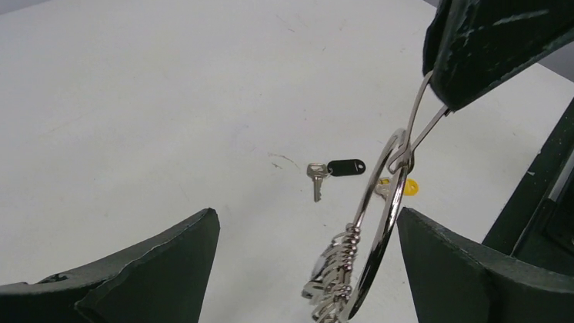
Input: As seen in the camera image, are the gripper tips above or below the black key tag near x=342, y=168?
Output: Below.
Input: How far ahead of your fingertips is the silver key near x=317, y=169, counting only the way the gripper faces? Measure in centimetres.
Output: Approx. 18.0 centimetres.
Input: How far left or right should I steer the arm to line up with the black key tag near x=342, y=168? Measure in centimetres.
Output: 3.5 centimetres right.
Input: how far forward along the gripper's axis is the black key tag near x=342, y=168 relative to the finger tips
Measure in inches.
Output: Approx. 7.3 inches.
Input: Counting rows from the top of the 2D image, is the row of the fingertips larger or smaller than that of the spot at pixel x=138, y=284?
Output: Smaller.
